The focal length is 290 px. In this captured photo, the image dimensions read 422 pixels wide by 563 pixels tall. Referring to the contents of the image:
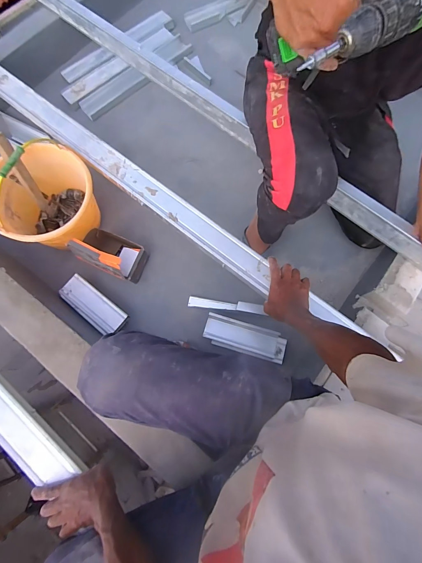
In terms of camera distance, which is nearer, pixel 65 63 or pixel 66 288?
pixel 66 288

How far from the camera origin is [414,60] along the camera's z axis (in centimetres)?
49.7

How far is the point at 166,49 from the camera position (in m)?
1.12

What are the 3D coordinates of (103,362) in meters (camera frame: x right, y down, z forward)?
(-0.147, 0.110, 0.396)

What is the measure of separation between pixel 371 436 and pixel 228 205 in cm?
94.7

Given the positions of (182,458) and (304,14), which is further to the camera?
(182,458)

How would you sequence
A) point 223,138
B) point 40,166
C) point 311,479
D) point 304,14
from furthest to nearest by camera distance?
point 223,138, point 40,166, point 304,14, point 311,479

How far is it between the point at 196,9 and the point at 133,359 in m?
1.47

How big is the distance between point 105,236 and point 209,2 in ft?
3.63

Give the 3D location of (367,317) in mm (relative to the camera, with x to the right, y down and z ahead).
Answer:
(391, 89, 727)

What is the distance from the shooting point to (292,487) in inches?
9.63

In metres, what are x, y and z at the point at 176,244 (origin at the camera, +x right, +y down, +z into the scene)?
(-0.113, -0.121, 0.952)

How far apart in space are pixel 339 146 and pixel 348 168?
2.47 inches

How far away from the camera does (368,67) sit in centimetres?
52.8

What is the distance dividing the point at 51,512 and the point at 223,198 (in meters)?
0.98

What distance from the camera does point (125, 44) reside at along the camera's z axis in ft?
2.92

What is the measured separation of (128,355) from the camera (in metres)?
0.41

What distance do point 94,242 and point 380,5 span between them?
2.721 ft

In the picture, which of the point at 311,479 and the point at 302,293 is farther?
the point at 302,293

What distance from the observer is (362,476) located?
0.19 meters

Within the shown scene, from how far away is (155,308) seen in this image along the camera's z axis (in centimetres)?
95.6

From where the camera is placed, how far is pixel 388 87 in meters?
0.56

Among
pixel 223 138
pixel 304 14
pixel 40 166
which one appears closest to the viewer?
pixel 304 14
